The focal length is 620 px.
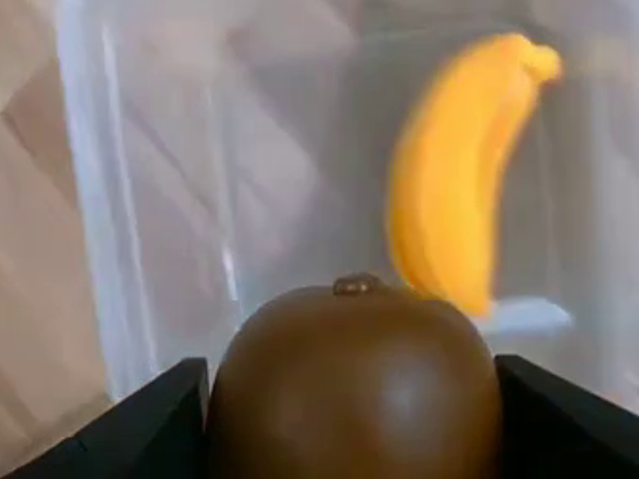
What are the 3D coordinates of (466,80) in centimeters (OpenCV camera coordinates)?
(4.7, -5.0, 20.2)

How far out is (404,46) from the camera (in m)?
0.237

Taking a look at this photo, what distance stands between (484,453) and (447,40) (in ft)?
0.598

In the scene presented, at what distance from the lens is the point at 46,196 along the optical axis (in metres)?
0.265

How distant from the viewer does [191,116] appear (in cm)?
25.4

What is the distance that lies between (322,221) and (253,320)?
15.1 cm

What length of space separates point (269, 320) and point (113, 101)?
194 mm

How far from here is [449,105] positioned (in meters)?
0.203

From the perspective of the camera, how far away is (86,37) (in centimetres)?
25.6

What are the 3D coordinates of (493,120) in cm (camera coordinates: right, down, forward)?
(5.6, -3.8, 20.4)

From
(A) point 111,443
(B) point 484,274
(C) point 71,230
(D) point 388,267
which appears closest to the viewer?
(A) point 111,443

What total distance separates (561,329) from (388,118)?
10.3 centimetres

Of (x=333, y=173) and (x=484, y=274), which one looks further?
(x=333, y=173)

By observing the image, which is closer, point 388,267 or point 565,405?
point 565,405

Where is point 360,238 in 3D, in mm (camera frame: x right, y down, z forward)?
(16, 0, 243)

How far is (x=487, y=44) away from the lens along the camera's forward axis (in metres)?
0.205

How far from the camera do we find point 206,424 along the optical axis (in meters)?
0.093

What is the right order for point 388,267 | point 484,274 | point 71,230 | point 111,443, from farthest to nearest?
1. point 71,230
2. point 388,267
3. point 484,274
4. point 111,443

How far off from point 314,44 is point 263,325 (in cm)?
17.4

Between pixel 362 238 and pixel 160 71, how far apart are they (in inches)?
4.21

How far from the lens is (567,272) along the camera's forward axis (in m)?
0.233

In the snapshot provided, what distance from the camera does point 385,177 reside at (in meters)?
0.240
